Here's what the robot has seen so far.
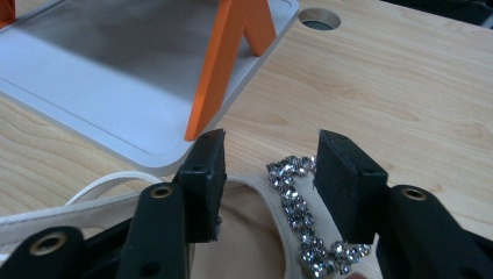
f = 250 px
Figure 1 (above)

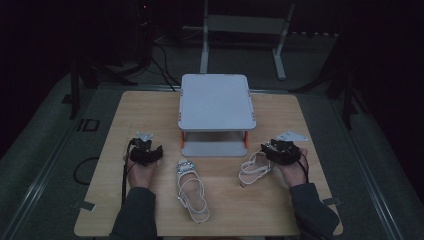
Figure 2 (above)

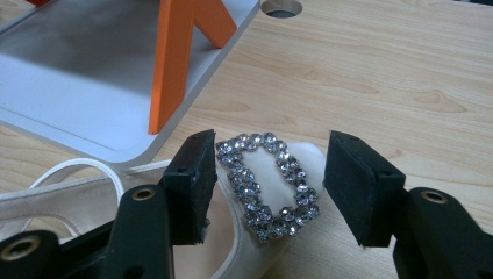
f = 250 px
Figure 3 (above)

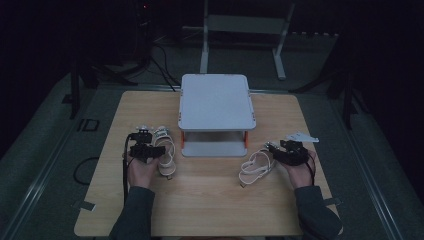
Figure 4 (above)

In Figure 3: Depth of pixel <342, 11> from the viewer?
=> 29.0 centimeters
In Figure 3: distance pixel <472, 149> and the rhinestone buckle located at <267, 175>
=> 16.0 centimeters
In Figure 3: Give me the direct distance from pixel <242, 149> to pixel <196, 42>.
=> 15.2 centimeters
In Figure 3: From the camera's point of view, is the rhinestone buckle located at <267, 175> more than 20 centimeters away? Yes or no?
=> no
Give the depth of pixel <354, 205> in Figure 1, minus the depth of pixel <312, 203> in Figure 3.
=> -4.9 centimeters
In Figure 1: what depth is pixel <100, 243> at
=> 6.4 centimeters
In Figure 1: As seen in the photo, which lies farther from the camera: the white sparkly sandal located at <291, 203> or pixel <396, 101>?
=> pixel <396, 101>
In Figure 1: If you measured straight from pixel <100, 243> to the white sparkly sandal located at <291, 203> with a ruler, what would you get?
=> 7.8 centimeters
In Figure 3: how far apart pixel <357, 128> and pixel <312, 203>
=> 9.7 centimeters
